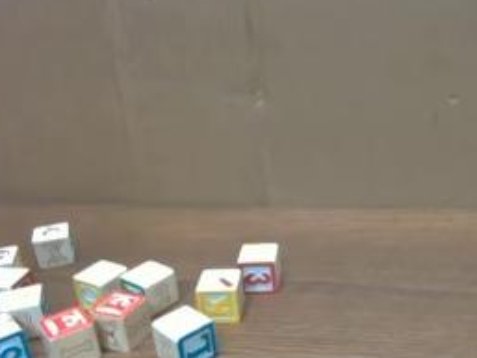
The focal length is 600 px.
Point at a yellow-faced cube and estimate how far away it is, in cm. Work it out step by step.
Pixel: (219, 281)
Endpoints: (219, 269), (219, 321)
Apparent size = 321 - 269 = 52 px
Real size ≈ 3.9 cm
Depth = focal length * real size / apparent size = 600 * 3.9 / 52 = 45.0 cm
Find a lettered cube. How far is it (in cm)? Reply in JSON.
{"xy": [67, 327], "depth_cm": 40.4}
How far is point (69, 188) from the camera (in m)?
0.688
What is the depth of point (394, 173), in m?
0.618
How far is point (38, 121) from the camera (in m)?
0.657
